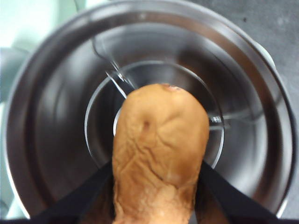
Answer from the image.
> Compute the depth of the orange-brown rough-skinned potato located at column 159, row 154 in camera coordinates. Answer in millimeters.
Maybe 90 mm.
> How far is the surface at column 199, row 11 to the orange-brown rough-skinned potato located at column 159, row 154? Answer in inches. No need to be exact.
roughly 3 in
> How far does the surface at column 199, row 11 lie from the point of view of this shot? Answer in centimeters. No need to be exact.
It's roughly 12 cm from the lens.
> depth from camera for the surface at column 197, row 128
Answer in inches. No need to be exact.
I'd estimate 4 in.
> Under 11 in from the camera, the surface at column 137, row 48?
Yes.
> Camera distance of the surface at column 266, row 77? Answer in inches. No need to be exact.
Somewhere near 4 in.
